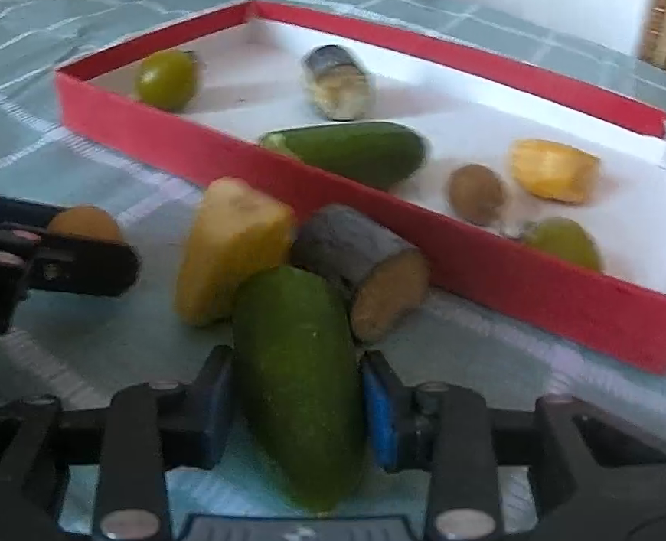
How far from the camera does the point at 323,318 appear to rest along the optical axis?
134mm

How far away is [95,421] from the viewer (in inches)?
3.42

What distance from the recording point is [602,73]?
46.3cm

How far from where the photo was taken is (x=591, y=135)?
322 millimetres

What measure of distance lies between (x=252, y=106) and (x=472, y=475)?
278 mm

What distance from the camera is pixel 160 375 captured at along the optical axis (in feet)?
0.561

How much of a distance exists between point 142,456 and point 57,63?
0.371 m

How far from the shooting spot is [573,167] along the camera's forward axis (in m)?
0.253

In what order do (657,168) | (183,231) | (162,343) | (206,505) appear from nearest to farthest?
(206,505), (162,343), (183,231), (657,168)

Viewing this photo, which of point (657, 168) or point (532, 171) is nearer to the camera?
point (532, 171)

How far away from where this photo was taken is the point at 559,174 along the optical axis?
0.833ft

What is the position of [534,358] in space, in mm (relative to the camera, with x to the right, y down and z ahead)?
(72, 32, 193)

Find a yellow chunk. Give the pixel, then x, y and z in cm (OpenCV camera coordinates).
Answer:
(231, 247), at (-2.7, -0.6, 15.2)

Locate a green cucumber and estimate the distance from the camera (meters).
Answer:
[300,389], 0.120 meters

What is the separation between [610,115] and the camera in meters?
0.314

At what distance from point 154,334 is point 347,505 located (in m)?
0.088

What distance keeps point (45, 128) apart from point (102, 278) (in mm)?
161

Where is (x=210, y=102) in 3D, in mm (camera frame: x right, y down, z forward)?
(-71, -97, 314)

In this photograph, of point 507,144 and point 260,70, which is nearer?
point 507,144
